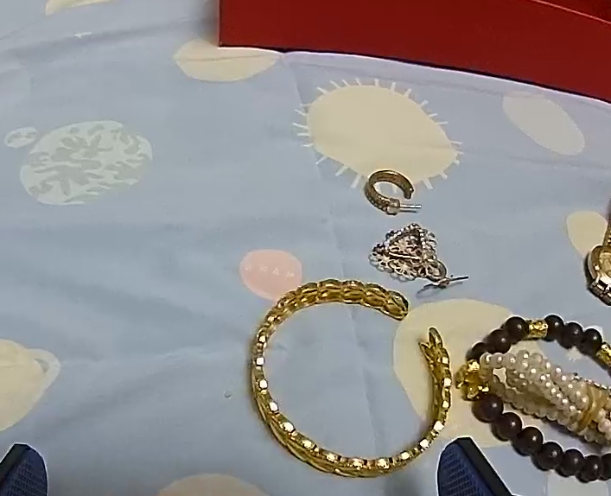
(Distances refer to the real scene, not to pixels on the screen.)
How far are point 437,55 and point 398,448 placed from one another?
0.199m

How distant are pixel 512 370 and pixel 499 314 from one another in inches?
1.19

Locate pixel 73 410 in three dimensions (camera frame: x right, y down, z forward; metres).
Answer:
(-0.062, 0.043, 0.129)

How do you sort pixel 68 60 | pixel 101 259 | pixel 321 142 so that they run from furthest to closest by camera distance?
1. pixel 68 60
2. pixel 321 142
3. pixel 101 259

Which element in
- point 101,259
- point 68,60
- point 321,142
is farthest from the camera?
point 68,60

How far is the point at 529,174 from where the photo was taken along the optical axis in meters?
0.217

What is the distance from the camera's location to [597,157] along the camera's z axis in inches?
9.31

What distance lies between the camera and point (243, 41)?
0.246 metres

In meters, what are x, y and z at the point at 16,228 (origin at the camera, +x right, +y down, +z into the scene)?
(-0.099, -0.009, 0.166)

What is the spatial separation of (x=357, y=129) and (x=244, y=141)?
0.155 feet

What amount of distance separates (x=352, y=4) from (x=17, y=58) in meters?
0.167

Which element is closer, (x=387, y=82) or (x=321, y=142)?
(x=321, y=142)

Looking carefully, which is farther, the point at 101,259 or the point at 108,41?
the point at 108,41

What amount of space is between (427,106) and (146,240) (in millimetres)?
141

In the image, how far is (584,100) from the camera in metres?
0.271

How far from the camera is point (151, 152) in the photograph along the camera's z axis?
19.5cm

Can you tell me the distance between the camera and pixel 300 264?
0.169 metres

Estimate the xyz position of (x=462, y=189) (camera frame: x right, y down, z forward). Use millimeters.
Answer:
(61, -23, 203)

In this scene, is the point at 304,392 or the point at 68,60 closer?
the point at 304,392

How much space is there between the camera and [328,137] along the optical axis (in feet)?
0.694

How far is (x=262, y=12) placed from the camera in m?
0.235

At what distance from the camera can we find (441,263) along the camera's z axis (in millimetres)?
178

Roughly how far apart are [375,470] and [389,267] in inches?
2.67
